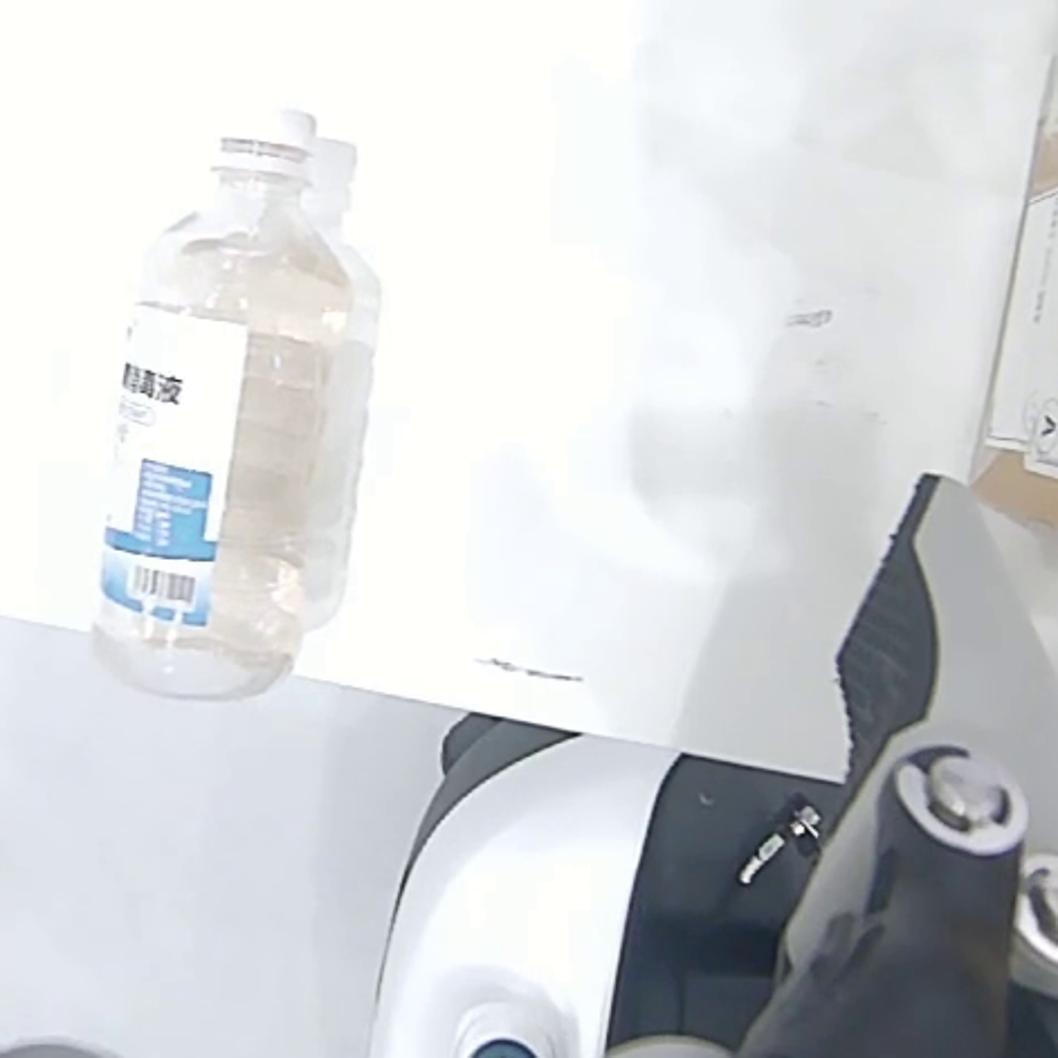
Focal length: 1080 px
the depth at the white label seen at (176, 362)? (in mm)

311 millimetres

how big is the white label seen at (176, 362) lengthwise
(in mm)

89 millimetres

